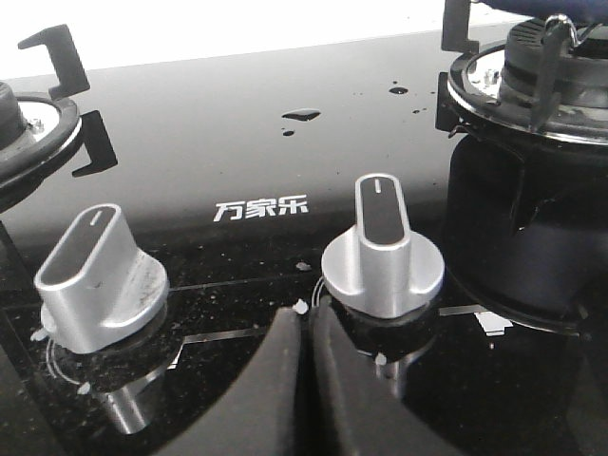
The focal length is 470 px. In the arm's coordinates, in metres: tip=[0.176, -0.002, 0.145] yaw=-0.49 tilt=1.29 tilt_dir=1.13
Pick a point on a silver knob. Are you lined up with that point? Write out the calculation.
Silver knob: pixel (382, 255)
Going straight down, the gripper lands at: (319, 422)
Offset right in the picture ≈ 0.023 m
Offset up in the picture ≈ 0.028 m
Picture right, in the arm's axes = (cos(yaw), sin(yaw)) = (cos(-0.49), sin(-0.49)) = (0.882, -0.471)
Picture up, in the arm's axes = (-sin(yaw), cos(yaw)) = (0.471, 0.882)
Move = offset right × picture right + offset up × picture up = 0.023 × (0.882, -0.471) + 0.028 × (0.471, 0.882) = (0.033, 0.014) m
Target = tip + move = (0.176, -0.002) + (0.033, 0.014) = (0.209, 0.012) m
Length of the move = √(0.033² + 0.014²) = 0.036 m
Lined up (within 0.02 m)? 0.036 ≥ 0.02, so no
